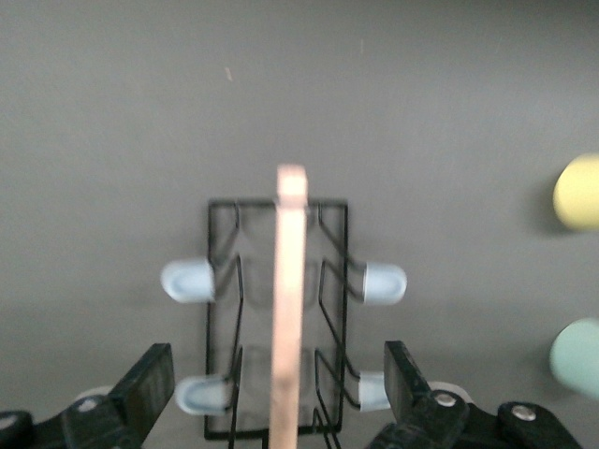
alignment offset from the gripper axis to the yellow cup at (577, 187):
Right by 28.6 cm; up by 8.6 cm
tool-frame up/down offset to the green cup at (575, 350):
Down by 8.0 cm
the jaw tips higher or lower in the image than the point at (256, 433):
Higher
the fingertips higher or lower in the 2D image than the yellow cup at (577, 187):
Lower
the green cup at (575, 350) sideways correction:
Right by 28.9 cm
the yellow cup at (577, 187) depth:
36.1 cm
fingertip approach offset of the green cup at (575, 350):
19.7 cm
